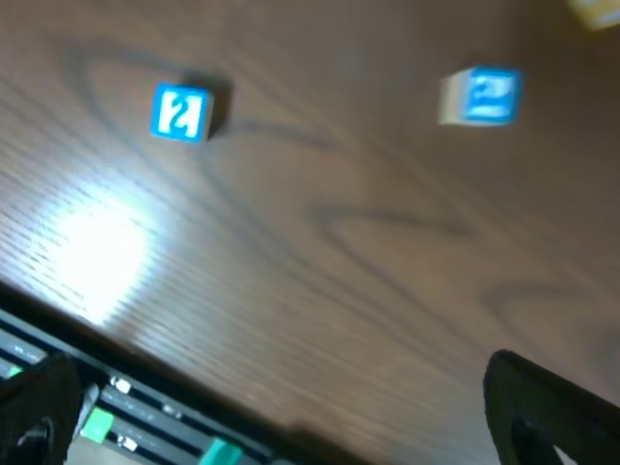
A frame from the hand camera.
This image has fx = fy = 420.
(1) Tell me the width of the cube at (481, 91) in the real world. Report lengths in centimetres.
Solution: I'd say 4 centimetres.
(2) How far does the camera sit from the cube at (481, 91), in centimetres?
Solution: It's about 24 centimetres away.
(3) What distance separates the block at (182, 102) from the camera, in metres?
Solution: The block at (182, 102) sits about 0.24 metres away.
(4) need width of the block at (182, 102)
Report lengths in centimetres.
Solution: That'd be about 3 centimetres.
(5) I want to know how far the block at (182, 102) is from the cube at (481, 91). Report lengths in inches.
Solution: Somewhere around 7 inches.
